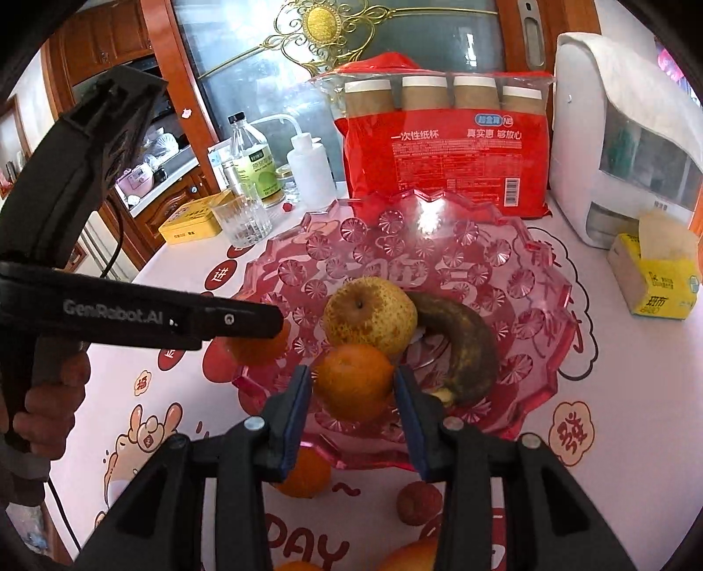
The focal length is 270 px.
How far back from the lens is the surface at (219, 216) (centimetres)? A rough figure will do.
36 cm

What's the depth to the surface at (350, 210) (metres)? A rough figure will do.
0.29 m

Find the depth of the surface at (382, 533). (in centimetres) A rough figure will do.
13 cm

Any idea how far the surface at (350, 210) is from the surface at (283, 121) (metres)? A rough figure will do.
0.29 m

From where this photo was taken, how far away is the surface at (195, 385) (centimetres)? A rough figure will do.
25 cm

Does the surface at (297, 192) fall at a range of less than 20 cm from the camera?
no

